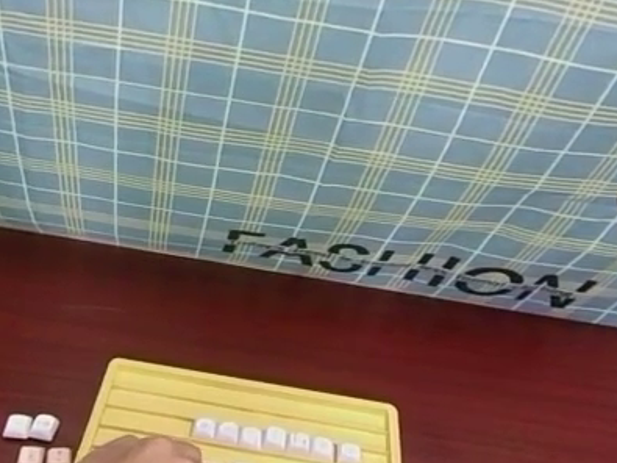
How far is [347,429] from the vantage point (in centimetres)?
59.8

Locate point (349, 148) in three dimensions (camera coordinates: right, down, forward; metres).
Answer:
(0.029, -0.067, 0.537)

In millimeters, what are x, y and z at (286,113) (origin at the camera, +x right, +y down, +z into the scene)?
(-16, -91, 509)

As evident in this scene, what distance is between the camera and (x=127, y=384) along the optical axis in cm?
58.5

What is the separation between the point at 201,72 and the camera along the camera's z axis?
480mm

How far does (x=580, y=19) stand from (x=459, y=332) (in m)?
0.394

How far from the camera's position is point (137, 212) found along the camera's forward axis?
0.634m

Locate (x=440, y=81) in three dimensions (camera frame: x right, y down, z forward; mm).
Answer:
(86, -110, 490)

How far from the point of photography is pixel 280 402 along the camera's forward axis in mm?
599

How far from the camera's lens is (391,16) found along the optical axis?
0.445 m

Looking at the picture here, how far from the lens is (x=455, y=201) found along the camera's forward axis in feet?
1.942

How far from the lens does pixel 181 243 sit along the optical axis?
686mm

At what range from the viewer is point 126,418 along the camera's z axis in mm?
563
